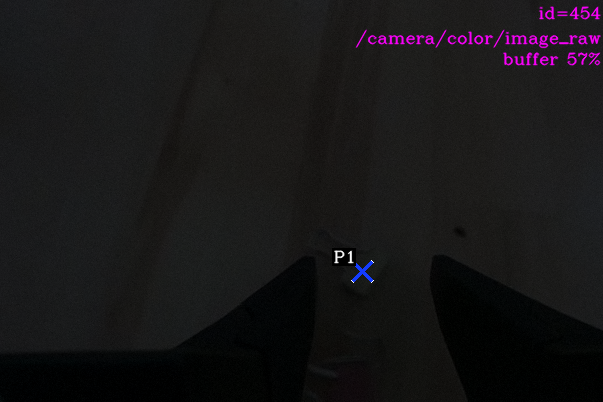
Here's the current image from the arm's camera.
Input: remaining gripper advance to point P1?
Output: around 0.8 cm
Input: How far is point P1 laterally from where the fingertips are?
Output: 0.2 cm left
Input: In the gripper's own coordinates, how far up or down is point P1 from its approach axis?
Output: 0.6 cm down
